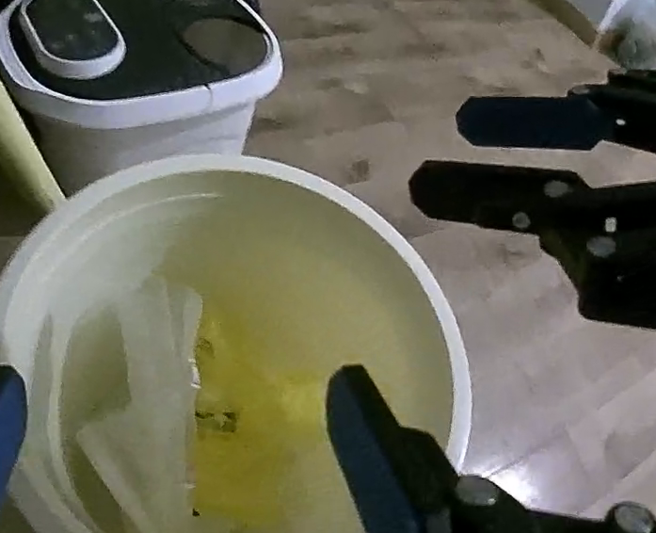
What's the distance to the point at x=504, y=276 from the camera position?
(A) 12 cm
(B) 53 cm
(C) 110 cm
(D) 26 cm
(C) 110 cm
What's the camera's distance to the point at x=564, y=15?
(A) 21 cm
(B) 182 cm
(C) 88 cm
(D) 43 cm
(B) 182 cm
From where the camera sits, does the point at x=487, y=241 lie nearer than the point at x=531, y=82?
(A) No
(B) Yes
(B) Yes
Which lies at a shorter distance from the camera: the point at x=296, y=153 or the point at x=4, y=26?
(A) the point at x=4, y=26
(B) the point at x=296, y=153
(A) the point at x=4, y=26
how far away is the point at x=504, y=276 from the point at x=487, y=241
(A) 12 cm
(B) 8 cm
(B) 8 cm
